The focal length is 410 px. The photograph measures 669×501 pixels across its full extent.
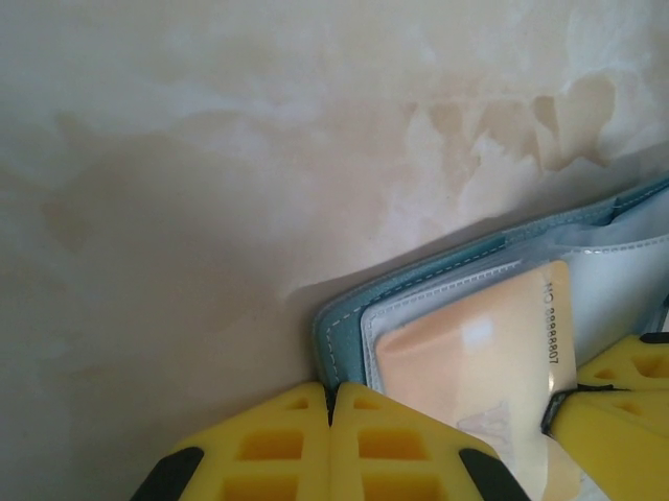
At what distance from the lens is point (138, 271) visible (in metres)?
0.067

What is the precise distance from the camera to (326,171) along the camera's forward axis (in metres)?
0.080

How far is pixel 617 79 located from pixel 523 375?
0.093 meters

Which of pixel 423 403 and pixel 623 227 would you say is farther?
pixel 623 227

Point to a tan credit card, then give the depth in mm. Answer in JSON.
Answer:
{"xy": [471, 364], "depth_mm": 103}

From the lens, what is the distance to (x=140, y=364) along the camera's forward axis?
0.071 meters

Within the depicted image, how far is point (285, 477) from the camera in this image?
0.187 feet

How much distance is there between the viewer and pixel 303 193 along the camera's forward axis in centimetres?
7.9

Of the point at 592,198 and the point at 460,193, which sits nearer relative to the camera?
the point at 460,193

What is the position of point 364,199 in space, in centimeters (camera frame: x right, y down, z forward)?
(0.8, -1.1, 8.7)

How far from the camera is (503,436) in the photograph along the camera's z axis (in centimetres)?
11.5

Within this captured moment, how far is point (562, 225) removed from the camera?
116mm

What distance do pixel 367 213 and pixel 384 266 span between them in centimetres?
1.4

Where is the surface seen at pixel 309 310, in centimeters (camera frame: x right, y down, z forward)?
(-0.4, 1.2, 8.7)

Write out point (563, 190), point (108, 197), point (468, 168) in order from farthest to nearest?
point (563, 190) → point (468, 168) → point (108, 197)

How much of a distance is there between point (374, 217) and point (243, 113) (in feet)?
0.116

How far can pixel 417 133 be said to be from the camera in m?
0.089

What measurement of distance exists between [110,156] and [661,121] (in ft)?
0.569
